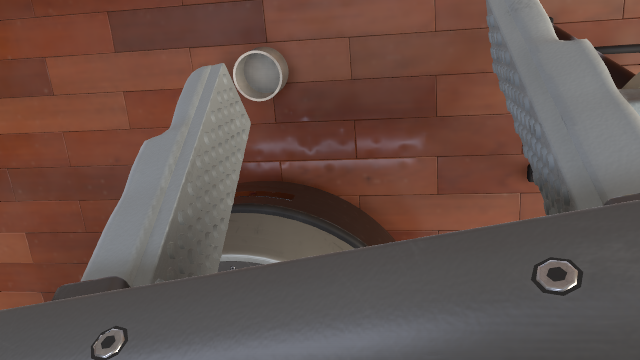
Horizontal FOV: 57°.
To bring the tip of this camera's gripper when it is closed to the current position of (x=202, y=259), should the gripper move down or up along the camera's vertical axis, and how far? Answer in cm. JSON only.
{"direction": "down", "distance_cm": 4.5}

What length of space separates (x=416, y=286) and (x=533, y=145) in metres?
0.05

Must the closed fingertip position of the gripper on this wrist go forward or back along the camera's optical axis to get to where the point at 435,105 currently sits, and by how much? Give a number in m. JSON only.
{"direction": "forward", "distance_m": 0.833}

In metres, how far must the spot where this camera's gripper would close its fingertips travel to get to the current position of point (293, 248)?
0.72

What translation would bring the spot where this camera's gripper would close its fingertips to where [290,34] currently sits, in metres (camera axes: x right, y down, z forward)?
(-0.059, -0.215, 0.832)

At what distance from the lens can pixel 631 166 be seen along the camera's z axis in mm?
82

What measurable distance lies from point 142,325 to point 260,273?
0.050ft

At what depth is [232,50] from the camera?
1007mm

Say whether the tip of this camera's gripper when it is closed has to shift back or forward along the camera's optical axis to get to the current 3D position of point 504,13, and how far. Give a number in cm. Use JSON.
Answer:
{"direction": "back", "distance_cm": 2.3}

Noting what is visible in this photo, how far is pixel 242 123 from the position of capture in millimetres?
153

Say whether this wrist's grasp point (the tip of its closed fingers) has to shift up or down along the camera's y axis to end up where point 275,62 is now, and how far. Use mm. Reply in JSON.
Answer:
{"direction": "up", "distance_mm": 162}

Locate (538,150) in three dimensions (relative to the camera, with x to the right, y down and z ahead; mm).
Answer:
(38, -5, 101)

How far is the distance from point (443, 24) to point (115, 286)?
915 millimetres

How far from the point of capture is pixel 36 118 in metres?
1.11

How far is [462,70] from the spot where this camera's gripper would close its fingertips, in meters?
0.85

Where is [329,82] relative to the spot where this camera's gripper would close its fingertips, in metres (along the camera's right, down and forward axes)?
(0.007, -0.137, 0.849)

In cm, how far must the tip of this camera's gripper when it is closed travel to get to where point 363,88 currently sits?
85.5

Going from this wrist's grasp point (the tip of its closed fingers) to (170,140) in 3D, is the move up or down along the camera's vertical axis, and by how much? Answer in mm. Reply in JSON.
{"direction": "down", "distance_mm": 21}

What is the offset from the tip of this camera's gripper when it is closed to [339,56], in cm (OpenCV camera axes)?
(2.3, -17.8, 83.1)

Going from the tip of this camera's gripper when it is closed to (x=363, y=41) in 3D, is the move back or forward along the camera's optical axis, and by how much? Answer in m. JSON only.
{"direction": "forward", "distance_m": 0.816}
